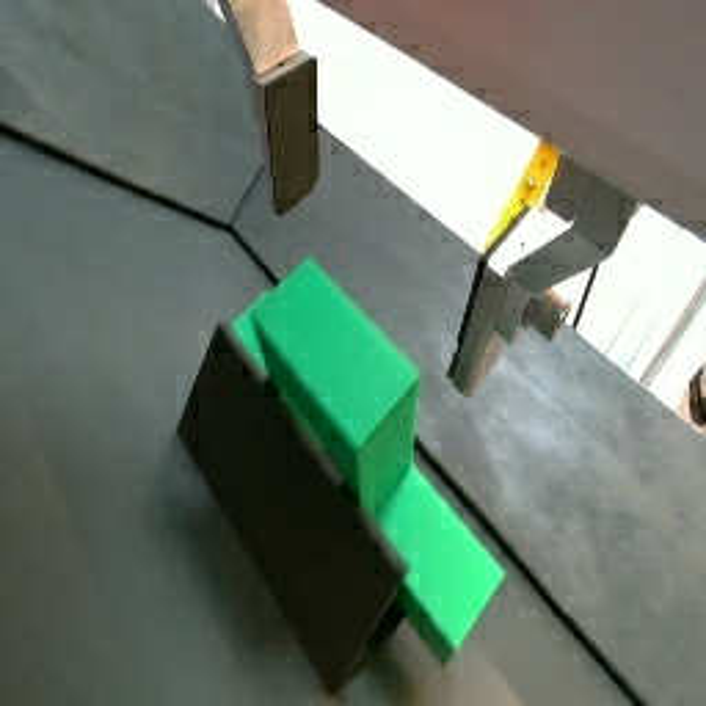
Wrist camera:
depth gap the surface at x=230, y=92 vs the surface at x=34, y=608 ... 16.4 in
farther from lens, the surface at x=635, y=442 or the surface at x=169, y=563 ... The surface at x=635, y=442
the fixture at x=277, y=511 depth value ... 7.1 in
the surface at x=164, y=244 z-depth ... 15.2 in
